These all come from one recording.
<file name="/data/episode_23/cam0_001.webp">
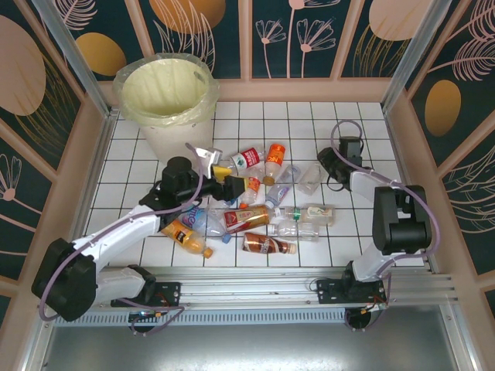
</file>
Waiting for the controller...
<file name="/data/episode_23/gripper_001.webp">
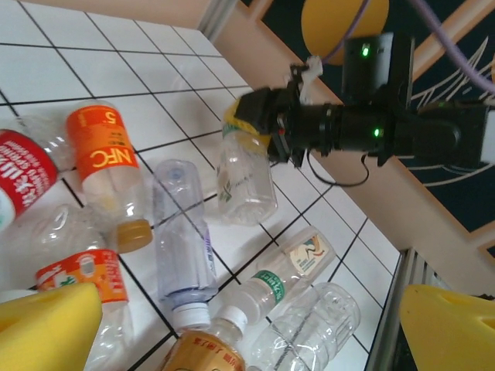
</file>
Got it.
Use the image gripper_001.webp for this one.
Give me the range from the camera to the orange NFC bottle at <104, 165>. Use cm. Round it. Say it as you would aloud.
twenty-nine centimetres
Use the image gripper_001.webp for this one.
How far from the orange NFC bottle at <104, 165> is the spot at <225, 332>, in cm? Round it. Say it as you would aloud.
nineteen centimetres
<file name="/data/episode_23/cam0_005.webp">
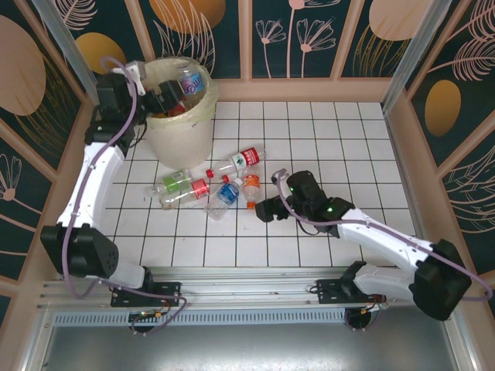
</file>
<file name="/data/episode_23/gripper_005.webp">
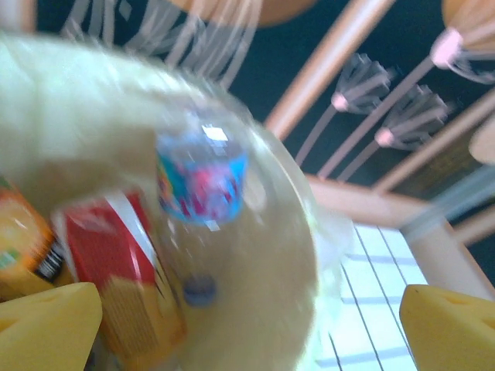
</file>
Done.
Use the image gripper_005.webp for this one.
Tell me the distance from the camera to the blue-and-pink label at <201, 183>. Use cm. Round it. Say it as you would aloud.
twenty-two centimetres
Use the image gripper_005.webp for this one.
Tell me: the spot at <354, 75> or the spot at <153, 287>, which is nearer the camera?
the spot at <153, 287>
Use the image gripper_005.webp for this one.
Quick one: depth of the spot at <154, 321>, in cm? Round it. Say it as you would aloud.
twenty-three centimetres
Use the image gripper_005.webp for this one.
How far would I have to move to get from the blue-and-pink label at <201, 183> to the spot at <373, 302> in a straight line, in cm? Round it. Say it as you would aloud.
fifty-eight centimetres
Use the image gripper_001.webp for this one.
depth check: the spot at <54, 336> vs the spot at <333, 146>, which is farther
the spot at <333, 146>
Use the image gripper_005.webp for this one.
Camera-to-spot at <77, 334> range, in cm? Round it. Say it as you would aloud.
eight centimetres
